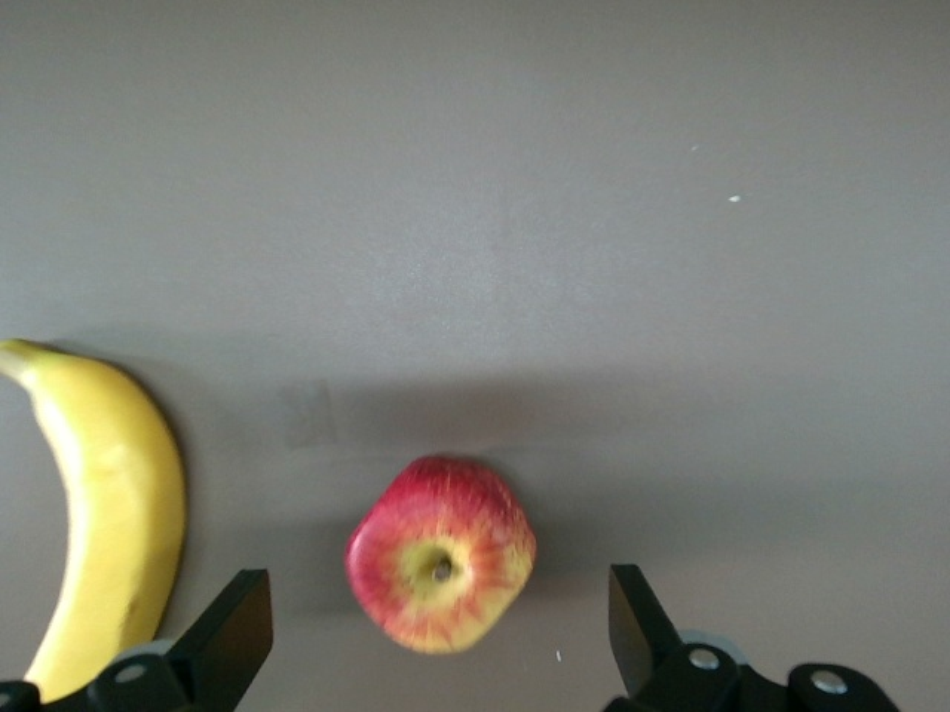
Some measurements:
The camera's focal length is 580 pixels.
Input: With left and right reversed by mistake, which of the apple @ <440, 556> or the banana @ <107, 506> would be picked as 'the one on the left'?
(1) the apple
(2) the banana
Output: (1) the apple
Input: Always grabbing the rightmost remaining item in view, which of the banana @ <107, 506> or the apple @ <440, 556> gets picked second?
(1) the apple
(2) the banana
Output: (2) the banana
